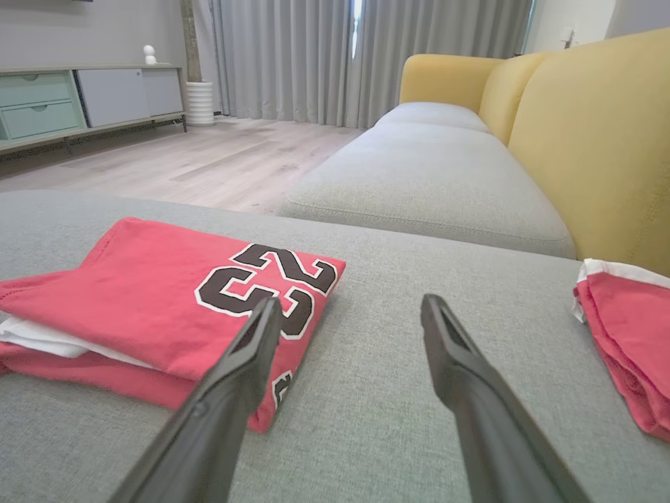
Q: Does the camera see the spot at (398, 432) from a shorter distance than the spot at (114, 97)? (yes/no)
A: Yes
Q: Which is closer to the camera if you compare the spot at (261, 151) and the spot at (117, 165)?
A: spot at (117, 165)
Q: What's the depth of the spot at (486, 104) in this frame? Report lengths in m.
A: 2.08
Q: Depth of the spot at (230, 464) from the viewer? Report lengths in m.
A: 0.07
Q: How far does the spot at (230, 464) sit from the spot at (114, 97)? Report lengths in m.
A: 2.79
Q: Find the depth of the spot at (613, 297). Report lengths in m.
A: 0.26
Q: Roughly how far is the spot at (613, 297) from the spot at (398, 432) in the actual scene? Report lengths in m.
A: 0.21
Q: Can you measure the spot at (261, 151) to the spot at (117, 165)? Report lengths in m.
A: 0.88
